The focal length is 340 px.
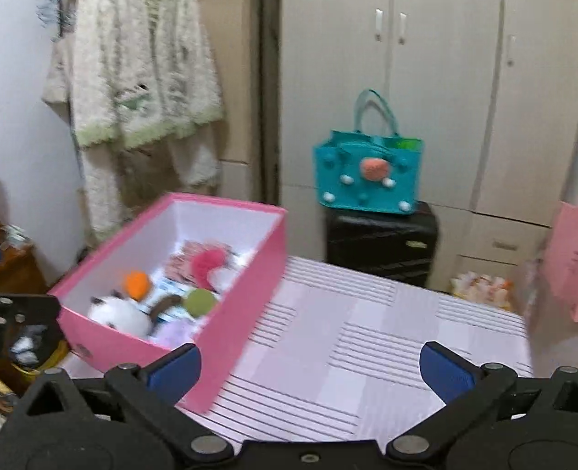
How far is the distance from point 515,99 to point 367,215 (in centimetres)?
62.4

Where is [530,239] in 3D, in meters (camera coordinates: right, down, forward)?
(0.887, -0.005, 1.035)

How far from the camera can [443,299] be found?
1.549 feet

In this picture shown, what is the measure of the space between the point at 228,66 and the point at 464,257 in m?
1.13

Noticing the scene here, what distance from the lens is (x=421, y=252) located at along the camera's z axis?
95.4 centimetres

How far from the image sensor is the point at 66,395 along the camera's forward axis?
66mm

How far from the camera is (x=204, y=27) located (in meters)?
1.00

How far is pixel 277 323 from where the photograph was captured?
1.436 ft

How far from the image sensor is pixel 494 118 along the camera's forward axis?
0.90 m

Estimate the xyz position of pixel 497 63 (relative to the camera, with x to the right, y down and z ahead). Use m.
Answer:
(0.622, -0.546, 0.807)

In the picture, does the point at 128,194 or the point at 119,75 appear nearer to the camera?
the point at 119,75

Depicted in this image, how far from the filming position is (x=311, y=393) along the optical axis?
1.121 feet

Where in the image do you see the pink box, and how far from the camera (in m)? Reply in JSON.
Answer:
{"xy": [241, 300], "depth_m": 0.371}

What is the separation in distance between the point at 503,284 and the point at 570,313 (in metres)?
0.45

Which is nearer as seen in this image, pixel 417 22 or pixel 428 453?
pixel 428 453

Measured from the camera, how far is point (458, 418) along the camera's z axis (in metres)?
0.06

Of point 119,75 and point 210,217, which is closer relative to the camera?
point 210,217

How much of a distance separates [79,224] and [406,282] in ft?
4.79
